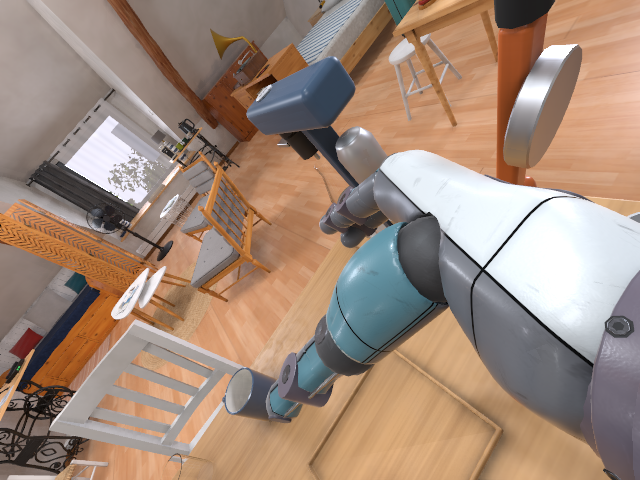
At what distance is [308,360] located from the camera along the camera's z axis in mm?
141

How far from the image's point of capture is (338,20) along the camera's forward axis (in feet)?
11.06

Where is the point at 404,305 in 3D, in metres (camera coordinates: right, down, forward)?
(0.028, 0.022, 0.096)

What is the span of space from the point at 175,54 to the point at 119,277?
10.649 feet

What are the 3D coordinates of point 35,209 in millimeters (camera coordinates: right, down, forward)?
(-3764, -404, 3779)

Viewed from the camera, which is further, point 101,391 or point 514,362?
point 101,391

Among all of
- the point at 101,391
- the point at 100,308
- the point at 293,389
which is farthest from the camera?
the point at 100,308

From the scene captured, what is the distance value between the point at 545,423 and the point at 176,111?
5513 mm

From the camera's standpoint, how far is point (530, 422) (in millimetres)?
340

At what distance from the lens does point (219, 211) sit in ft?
6.95

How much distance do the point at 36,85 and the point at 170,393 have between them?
4354 millimetres

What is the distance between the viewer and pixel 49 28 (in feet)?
11.33

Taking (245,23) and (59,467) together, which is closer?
(59,467)

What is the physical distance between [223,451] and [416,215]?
735 millimetres

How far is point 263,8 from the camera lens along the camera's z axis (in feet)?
16.20

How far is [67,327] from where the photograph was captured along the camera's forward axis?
3913mm

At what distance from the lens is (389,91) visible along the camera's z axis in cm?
271.2

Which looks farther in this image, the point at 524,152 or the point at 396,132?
the point at 396,132

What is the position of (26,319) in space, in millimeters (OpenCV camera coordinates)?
(-4451, 1206, 4332)

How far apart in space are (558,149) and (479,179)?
1657 millimetres

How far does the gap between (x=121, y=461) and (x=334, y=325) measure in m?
3.08

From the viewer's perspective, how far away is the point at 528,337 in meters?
0.06

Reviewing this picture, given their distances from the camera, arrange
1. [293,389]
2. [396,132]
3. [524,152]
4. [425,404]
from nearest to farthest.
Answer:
[293,389], [524,152], [425,404], [396,132]
